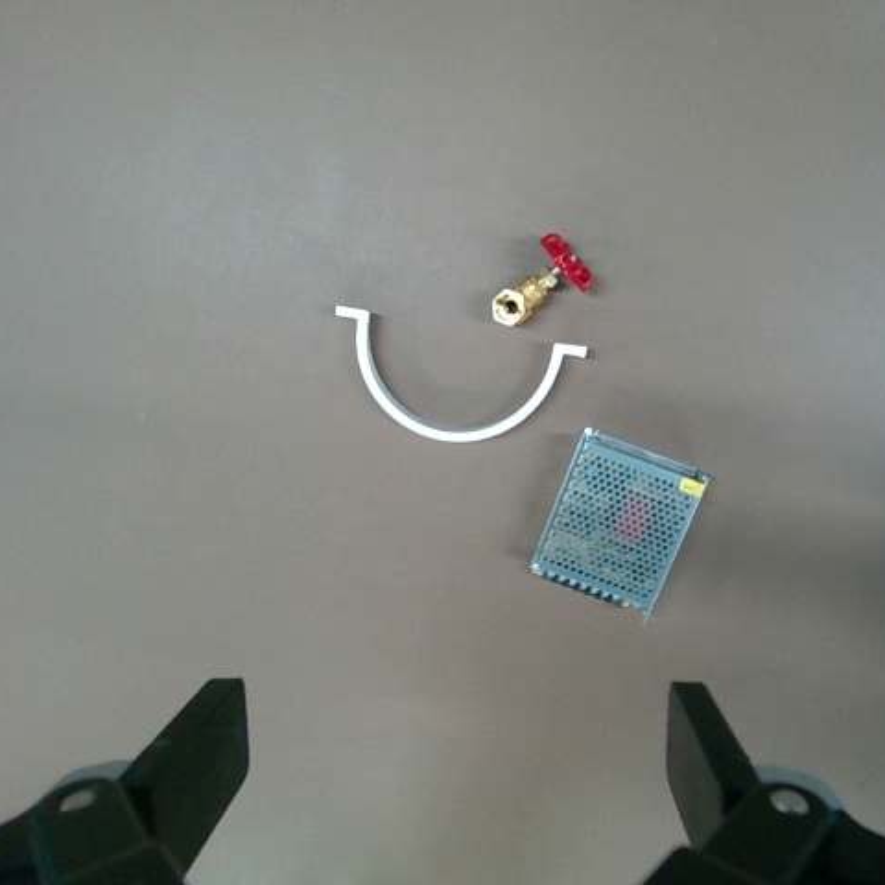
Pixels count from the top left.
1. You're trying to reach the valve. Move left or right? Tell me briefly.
Hmm, right.
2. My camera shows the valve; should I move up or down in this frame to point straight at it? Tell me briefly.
Shift up.
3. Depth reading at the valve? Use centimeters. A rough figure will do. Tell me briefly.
Approximately 55 centimeters.
